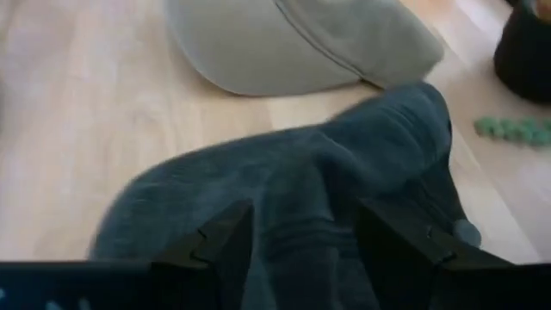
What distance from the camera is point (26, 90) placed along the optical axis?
0.193 metres

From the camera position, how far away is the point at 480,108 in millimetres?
227

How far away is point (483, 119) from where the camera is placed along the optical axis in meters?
0.216

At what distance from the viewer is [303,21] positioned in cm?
19.9

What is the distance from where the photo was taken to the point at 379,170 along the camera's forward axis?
0.464 feet

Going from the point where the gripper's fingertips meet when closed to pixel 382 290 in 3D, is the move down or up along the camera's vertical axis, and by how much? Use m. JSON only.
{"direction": "down", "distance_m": 0.021}

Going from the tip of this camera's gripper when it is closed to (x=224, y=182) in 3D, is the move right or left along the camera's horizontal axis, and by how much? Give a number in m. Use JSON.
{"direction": "left", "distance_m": 0.038}

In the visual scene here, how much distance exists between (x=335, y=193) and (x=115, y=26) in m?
0.229

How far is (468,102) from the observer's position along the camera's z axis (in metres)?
0.230

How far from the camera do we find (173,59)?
0.221m

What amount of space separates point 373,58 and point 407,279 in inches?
6.97

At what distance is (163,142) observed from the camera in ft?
0.600

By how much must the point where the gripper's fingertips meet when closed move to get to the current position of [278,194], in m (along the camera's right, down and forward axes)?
(-0.010, 0.000, 0.033)

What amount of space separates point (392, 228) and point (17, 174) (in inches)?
7.98

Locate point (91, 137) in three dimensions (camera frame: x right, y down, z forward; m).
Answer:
(-0.120, -0.013, 0.180)

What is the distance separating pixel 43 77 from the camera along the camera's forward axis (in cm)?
20.0

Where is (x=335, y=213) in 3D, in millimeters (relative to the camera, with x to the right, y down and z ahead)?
(29, 28, 139)

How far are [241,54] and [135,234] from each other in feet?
0.443

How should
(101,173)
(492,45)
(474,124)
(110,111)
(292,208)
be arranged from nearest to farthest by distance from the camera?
1. (292,208)
2. (101,173)
3. (110,111)
4. (474,124)
5. (492,45)

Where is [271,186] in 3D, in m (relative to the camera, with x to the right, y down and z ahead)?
(-0.002, 0.015, 0.145)

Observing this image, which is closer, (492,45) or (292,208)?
(292,208)

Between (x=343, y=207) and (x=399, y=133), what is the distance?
0.049 metres

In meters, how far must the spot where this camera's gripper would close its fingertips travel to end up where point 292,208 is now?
0.031

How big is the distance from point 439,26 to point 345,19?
14.6cm

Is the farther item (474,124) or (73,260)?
(474,124)

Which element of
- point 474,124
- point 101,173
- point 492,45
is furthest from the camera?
point 492,45
